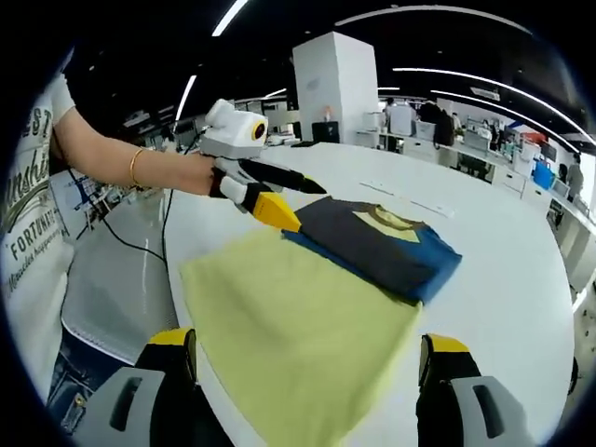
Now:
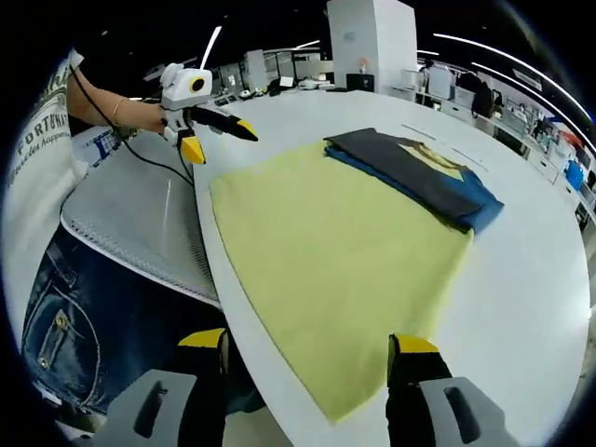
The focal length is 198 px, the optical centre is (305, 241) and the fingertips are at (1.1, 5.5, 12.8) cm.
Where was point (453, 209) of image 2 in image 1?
[402, 283]
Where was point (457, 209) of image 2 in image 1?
[407, 282]
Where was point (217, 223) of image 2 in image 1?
[190, 315]
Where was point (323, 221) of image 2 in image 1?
[278, 314]
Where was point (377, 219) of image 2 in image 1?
[326, 307]
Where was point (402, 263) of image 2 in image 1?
[348, 349]
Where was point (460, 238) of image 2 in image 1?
[408, 313]
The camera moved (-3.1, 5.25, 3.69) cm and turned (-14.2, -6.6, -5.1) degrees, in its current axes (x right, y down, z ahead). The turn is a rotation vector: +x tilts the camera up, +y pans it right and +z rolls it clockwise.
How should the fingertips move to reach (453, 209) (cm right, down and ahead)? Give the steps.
In image 1: (402, 283)
Lens distortion: too large to triangulate
Depth ≈ 20.3 cm
Right of the camera ≈ 19.3 cm
Down from the camera ≈ -4.3 cm
Offset = (right, down, depth) − fingertips = (19.3, -4.3, 20.3) − (1.1, 5.5, 12.8) = (18.2, -9.8, 7.5) cm
Would the fingertips close on that exact spot? no
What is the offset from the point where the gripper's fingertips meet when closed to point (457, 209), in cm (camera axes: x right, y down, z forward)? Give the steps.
In image 1: (407, 282)
Lens distortion: too large to triangulate
Depth ≈ 20.2 cm
Right of the camera ≈ 20.2 cm
Down from the camera ≈ -4.4 cm
Offset = (right, down, depth) − fingertips = (20.2, -4.4, 20.2) − (1.1, 5.5, 12.8) = (19.1, -9.9, 7.4) cm
Would the fingertips close on that exact spot? no
